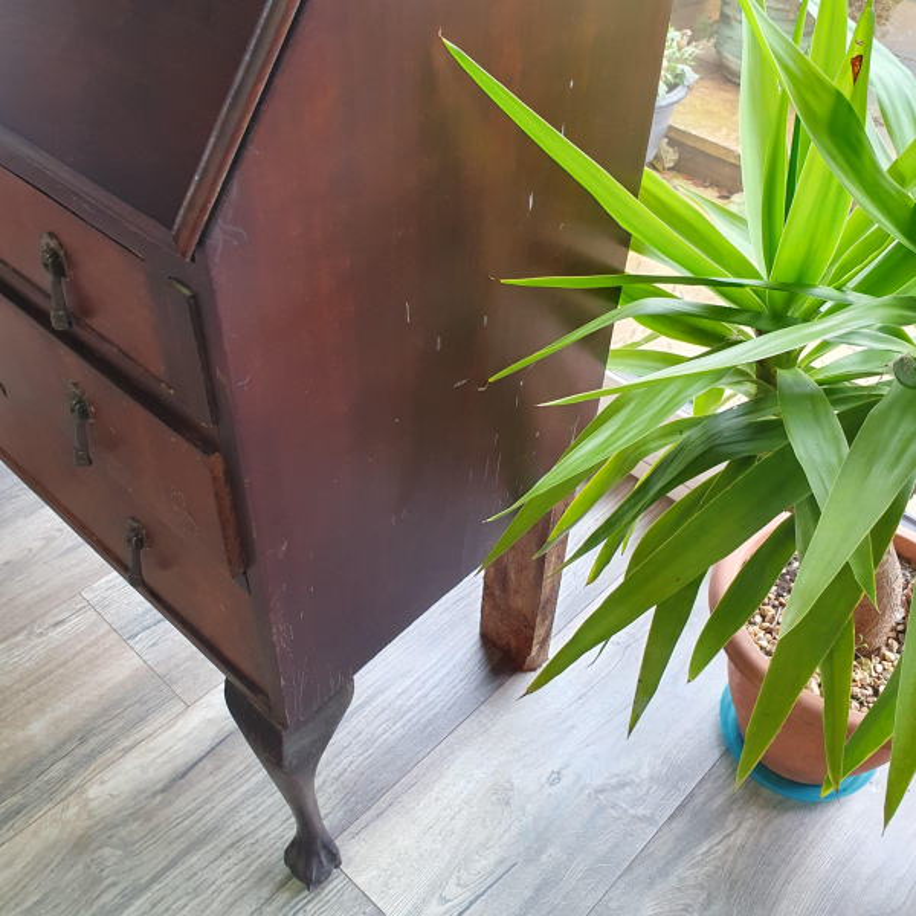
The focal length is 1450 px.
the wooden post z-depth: 5.8 feet
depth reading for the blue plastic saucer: 5.7 feet
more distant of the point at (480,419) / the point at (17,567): the point at (17,567)
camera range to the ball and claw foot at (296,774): 4.9 feet
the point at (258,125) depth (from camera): 3.6 feet
